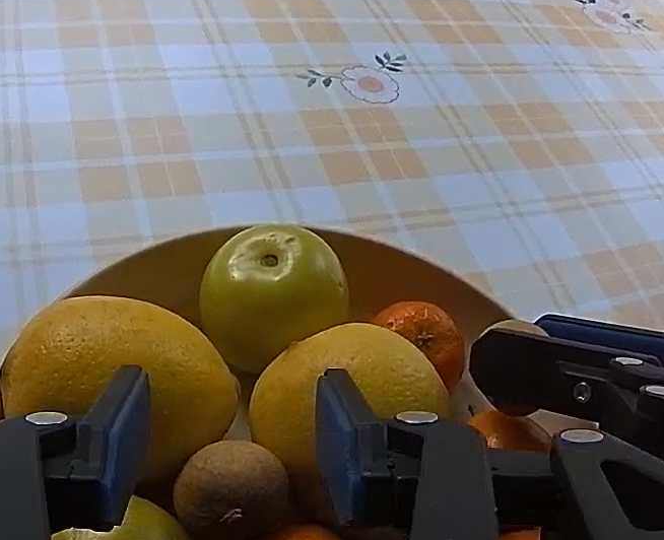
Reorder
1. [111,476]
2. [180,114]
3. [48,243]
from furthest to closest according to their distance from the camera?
[180,114]
[48,243]
[111,476]

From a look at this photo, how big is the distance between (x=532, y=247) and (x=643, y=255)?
63 millimetres

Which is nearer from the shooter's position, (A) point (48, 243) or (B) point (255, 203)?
(A) point (48, 243)

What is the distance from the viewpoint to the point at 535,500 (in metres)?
0.10

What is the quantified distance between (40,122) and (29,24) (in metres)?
0.08

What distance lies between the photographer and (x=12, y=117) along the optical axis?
0.30m

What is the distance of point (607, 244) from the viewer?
34.7 cm

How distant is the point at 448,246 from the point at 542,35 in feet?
0.71

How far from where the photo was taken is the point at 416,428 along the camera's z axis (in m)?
0.11

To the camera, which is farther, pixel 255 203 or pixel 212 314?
pixel 255 203

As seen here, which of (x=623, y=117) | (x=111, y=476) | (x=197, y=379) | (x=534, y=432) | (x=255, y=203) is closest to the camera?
(x=111, y=476)

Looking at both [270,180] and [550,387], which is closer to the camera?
[550,387]

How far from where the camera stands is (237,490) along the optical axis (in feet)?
0.58

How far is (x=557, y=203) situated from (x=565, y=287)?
0.175 feet

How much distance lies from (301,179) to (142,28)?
4.91 inches

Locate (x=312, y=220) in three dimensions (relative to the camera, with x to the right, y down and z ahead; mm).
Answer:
(-8, -20, 309)

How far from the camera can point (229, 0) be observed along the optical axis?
0.40 m

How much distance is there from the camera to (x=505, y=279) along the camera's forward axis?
315 mm

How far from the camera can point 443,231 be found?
12.73 inches

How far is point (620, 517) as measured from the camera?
0.259ft

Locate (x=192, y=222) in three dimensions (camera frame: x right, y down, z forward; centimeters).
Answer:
(-5.4, -1.8, 29.1)

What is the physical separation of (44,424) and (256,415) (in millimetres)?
100

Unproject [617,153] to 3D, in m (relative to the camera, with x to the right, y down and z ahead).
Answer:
(0.159, -0.061, 0.397)
